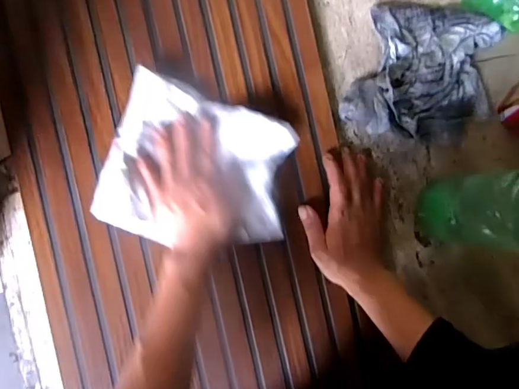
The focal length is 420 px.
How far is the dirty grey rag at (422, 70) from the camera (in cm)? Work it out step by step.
Edges: (339, 104), (489, 104)
Physical size ≈ 18.5 cm
Apparent size = 489 − 339 = 150 px
Distance = focal length × physical size / apparent size = 420 × 18.5 / 150 = 51.8 cm
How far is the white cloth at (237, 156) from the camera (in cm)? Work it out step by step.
Edges: (99, 172), (284, 235)
Physical size ≈ 21.9 cm
Apparent size = √((284 − 99)² + (235 − 172)²) = 195 px
Distance = focal length × physical size / apparent size = 420 × 21.9 / 195 = 47.2 cm
